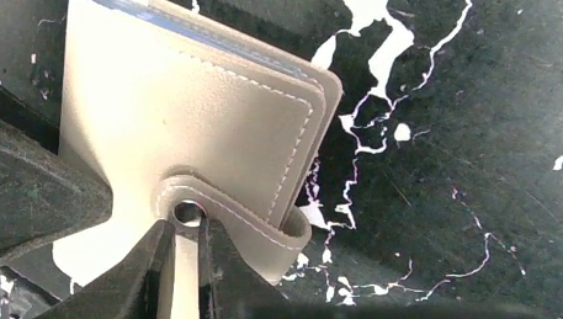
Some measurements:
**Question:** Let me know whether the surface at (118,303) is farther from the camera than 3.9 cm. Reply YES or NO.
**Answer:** YES

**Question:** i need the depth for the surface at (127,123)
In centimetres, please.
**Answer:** 14.5 cm

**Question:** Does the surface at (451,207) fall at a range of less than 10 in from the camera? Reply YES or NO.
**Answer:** YES

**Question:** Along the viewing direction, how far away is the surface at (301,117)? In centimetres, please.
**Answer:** 12.9 cm

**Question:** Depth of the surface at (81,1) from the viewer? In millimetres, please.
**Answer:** 135 mm

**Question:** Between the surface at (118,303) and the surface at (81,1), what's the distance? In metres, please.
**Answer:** 0.087 m

